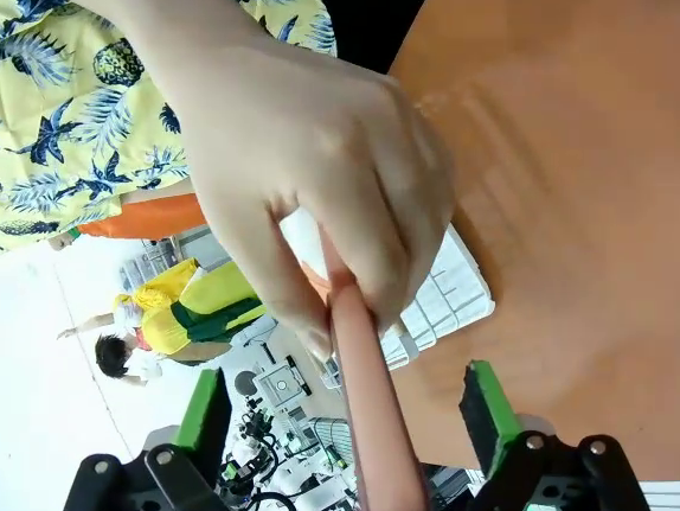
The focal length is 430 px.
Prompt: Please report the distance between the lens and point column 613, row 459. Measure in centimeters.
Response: 8.2 centimetres

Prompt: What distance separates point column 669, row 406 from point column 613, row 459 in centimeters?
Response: 36.1 centimetres

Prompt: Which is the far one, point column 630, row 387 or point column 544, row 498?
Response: point column 630, row 387

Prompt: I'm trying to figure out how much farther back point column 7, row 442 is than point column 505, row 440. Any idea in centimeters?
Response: 320.8 centimetres

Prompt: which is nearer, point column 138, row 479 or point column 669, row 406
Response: point column 138, row 479

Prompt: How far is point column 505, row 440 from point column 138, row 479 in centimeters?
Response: 9.5 centimetres

